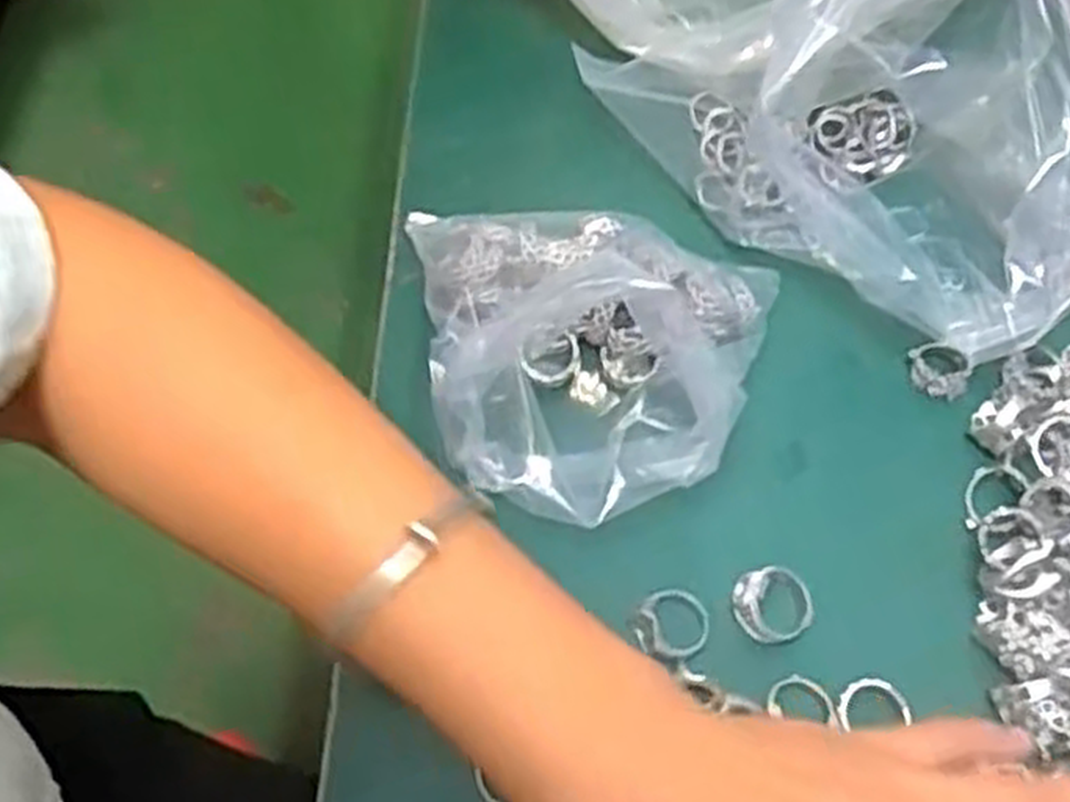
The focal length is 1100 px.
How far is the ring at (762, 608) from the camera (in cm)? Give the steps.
Edge pixels: (729, 604), (814, 604)
True size ≈ 2.8 cm
Apparent size = 814 - 729 = 85 px
Depth = focal length * true size / apparent size = 1100 * 2.8 / 85 = 36.2 cm
